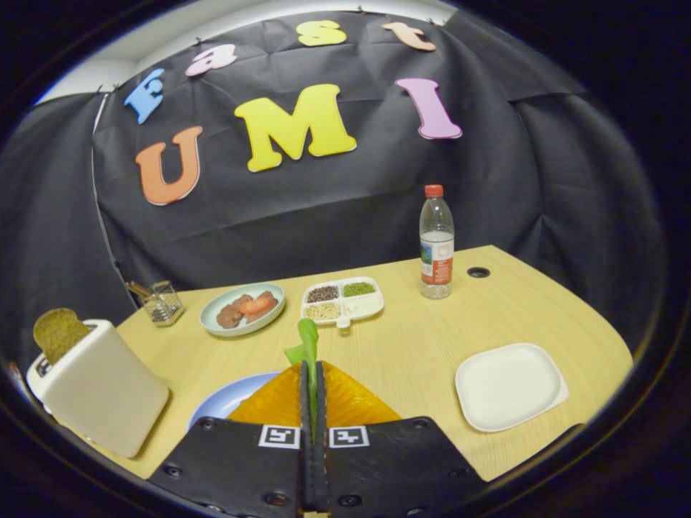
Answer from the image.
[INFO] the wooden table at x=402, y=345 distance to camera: 31.6 cm.
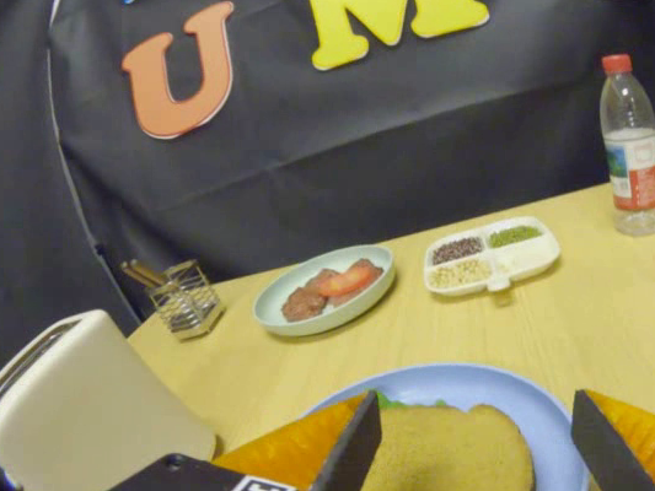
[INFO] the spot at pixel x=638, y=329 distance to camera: 22.7 cm.
